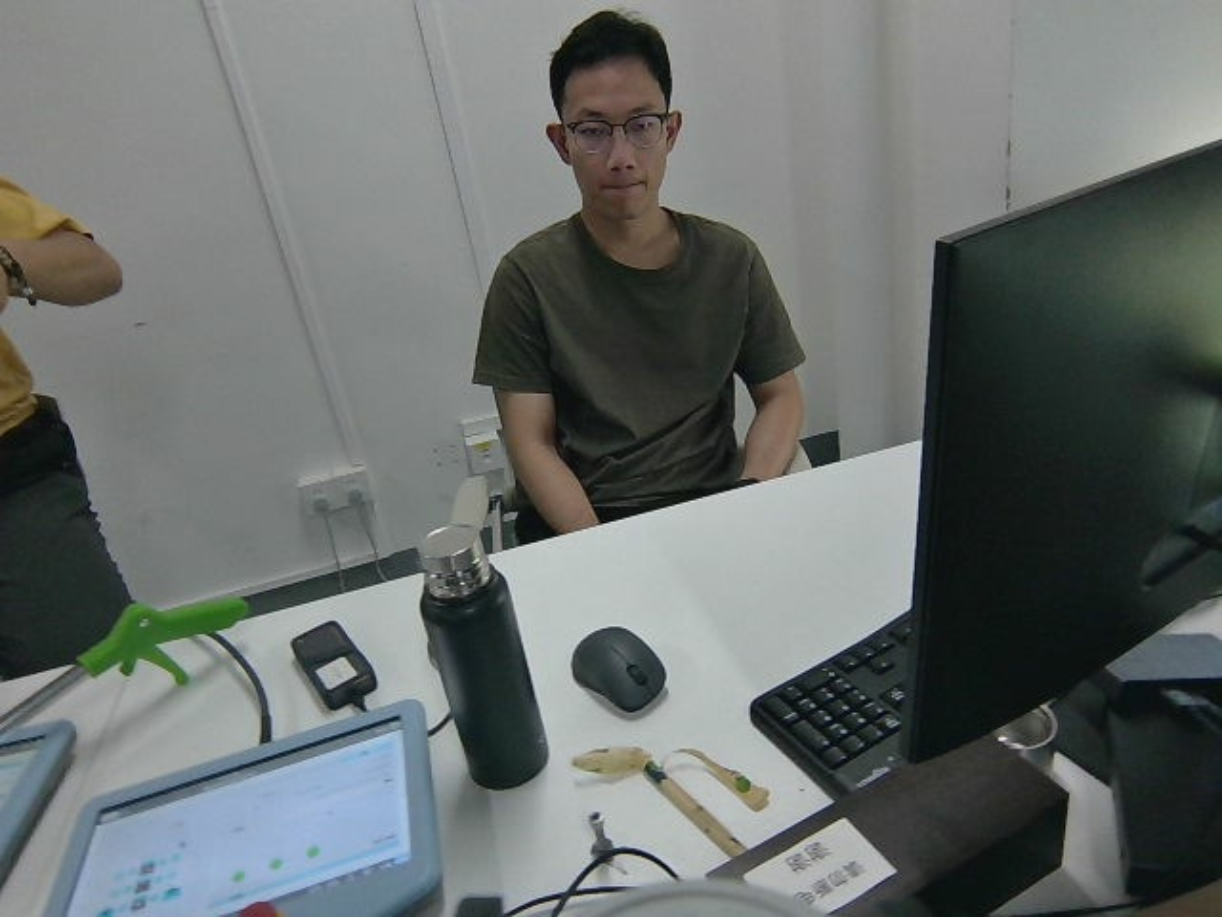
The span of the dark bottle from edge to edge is 66 millimetres.
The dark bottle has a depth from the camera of 663 millimetres.
